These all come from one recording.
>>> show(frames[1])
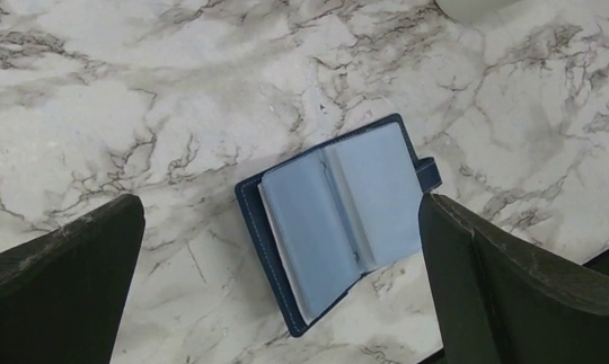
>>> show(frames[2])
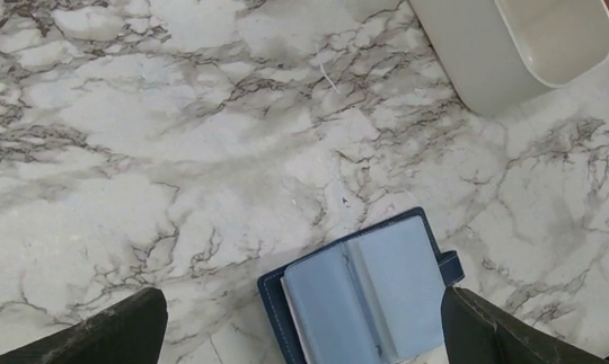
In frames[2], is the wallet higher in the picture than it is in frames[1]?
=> no
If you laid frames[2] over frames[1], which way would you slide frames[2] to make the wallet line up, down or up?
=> up
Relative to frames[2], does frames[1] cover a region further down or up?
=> down
